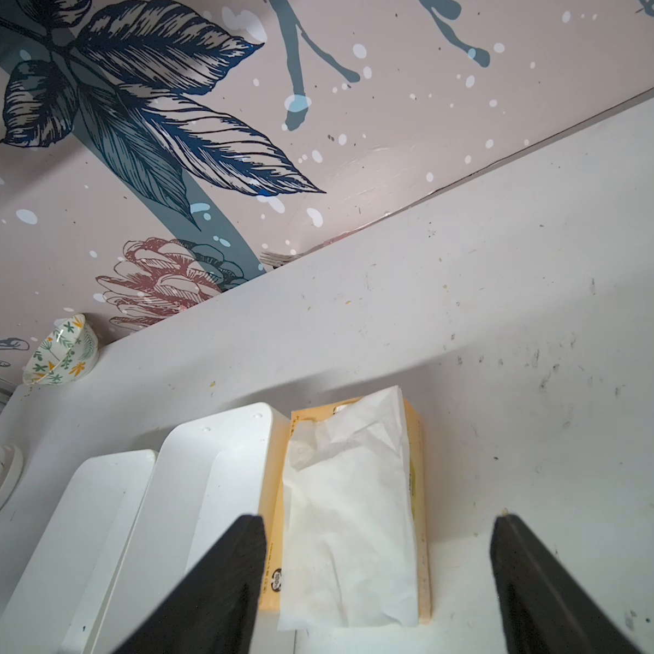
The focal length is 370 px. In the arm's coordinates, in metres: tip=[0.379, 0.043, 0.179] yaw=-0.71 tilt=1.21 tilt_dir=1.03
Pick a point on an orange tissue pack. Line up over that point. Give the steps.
Orange tissue pack: at (346, 510)
Going straight down, the gripper lands at: (497, 604)
Error right in the picture ≈ -0.070 m
Error up in the picture ≈ 0.040 m
Picture right, in the arm's axes = (cos(yaw), sin(yaw)) = (cos(-0.71), sin(-0.71)) = (0.758, -0.652)
Picture up, in the arm's axes = (-sin(yaw), cos(yaw)) = (0.652, 0.758)
Move = error right × picture right + error up × picture up = -0.070 × (0.758, -0.652) + 0.040 × (0.652, 0.758) = (-0.027, 0.076) m
New position = tip + move = (0.379, 0.043) + (-0.027, 0.076) = (0.352, 0.119) m
Length of the move = √((-0.027)² + 0.076²) = 0.081 m
Lined up before moving (within 0.02 m)? 0.081 ≥ 0.02, so no
